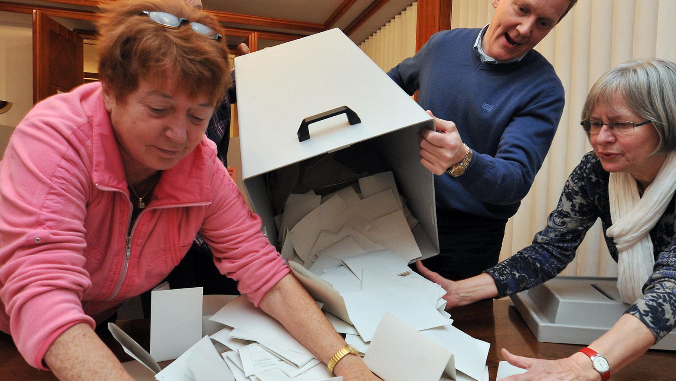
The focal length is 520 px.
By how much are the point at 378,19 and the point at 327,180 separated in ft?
12.7

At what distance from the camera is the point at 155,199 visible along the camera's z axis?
92cm

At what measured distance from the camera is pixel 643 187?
3.85 feet

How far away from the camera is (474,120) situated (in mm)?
1404

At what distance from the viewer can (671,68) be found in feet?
3.54

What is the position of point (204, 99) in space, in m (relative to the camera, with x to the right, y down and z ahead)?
(-0.21, -0.14, 0.82)

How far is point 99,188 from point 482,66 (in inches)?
41.7

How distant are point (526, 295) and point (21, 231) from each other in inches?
44.3

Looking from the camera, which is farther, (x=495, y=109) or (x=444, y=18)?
(x=444, y=18)

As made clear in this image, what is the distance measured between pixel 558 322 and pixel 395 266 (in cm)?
38

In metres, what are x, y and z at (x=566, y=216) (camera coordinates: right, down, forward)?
(0.59, 0.07, 1.30)

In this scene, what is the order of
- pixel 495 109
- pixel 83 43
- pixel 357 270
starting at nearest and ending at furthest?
pixel 357 270, pixel 495 109, pixel 83 43

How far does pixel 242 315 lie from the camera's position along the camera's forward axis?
1.03m

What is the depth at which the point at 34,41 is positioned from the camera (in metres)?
4.61

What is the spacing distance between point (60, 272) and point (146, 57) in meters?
0.32

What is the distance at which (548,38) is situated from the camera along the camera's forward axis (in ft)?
8.66

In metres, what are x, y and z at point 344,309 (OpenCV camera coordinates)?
(0.01, 0.22, 0.95)

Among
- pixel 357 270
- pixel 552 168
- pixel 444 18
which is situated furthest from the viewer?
pixel 444 18

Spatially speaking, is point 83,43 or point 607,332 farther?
point 83,43

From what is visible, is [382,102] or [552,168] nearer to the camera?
[382,102]

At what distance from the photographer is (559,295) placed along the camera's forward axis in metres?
1.15

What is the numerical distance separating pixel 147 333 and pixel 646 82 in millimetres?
1193

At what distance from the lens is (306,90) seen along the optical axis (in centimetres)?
105
